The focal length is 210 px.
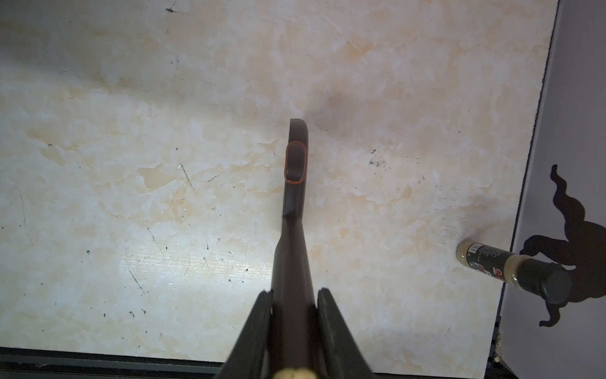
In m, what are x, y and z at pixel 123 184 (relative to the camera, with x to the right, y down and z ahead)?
(-0.209, 0.005, 0.261)

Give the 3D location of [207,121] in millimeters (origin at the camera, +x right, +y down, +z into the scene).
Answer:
(-111, -71, 273)

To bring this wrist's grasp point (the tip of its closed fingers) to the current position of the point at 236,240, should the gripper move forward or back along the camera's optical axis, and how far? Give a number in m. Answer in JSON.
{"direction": "forward", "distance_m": 0.190}

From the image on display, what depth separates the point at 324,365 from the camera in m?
0.059

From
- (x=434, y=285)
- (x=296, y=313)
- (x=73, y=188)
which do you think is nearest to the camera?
(x=296, y=313)

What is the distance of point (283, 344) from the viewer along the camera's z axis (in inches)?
2.56

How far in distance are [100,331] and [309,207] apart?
300 millimetres

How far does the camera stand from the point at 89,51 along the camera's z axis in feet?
0.822

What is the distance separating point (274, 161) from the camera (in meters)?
0.287

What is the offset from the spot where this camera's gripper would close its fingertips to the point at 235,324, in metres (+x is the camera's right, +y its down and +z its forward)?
(-0.078, 0.134, 0.195)

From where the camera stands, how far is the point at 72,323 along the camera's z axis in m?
0.260

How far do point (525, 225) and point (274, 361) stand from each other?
0.550 meters

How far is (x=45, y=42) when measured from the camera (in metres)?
0.244

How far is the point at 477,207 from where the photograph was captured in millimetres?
337

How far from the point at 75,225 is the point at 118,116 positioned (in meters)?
0.134

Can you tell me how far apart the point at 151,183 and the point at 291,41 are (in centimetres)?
25.0

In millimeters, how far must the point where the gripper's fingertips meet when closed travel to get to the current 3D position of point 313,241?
208

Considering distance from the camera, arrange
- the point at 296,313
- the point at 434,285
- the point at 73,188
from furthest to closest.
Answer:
the point at 434,285, the point at 73,188, the point at 296,313

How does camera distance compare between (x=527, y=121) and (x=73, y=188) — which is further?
(x=527, y=121)

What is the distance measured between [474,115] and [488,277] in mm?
246

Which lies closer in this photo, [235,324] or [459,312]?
[235,324]

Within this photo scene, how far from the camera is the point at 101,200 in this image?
25.9 centimetres

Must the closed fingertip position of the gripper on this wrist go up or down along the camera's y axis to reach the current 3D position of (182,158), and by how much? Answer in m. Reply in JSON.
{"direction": "up", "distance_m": 0.076}

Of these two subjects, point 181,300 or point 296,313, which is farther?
point 181,300

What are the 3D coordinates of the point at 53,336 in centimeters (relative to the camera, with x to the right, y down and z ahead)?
(-29.2, 17.8, 25.7)

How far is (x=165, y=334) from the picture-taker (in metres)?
0.276

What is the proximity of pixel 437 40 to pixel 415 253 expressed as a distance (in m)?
0.301
